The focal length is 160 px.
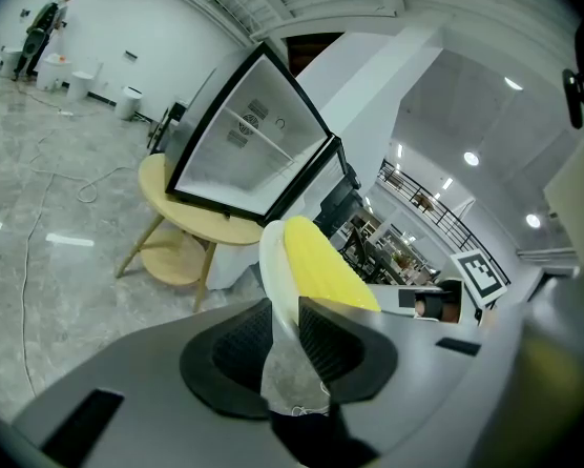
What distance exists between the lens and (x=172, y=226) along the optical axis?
82.0 cm

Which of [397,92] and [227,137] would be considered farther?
[397,92]

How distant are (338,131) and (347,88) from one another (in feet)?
1.021

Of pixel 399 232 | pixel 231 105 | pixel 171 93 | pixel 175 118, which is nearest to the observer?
pixel 231 105

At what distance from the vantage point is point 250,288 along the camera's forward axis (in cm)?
108.0

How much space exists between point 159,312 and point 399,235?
6.633 metres

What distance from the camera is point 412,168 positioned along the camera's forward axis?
15.670 feet

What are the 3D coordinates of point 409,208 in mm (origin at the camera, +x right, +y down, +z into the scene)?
(4387, -876, 5184)

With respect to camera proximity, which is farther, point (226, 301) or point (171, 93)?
point (171, 93)

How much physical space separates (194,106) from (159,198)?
30.8 cm

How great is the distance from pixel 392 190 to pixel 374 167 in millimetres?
3316

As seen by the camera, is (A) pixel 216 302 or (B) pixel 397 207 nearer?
(A) pixel 216 302

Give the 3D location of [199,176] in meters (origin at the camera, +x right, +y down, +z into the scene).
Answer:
(-0.333, -0.205, 0.491)

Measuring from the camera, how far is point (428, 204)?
4.923m

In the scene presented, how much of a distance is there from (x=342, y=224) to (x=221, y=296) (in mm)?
1829

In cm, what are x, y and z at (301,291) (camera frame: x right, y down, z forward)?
(0.9, 5.0, 13.3)

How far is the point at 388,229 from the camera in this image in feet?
17.936

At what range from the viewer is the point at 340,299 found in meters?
0.124

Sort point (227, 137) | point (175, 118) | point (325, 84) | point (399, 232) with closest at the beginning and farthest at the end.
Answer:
point (227, 137) → point (325, 84) → point (175, 118) → point (399, 232)

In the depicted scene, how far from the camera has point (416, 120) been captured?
3319 millimetres

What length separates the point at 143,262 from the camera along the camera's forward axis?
1.835 feet

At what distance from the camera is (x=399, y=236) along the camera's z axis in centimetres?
531.7

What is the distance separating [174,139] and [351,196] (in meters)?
1.855
